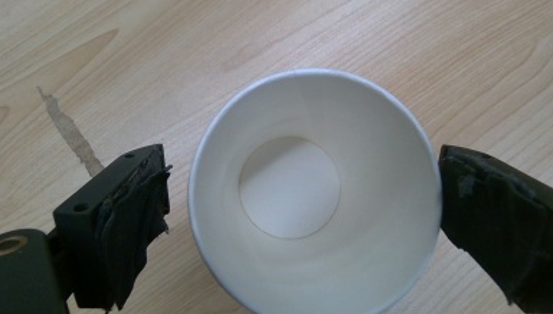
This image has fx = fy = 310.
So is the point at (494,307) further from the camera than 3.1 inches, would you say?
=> Yes
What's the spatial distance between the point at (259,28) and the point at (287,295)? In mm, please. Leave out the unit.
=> 139
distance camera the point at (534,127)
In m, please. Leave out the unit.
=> 0.176
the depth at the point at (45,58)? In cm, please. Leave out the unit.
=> 16.6
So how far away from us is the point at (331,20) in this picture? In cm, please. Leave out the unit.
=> 17.5
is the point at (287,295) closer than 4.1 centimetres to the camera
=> No
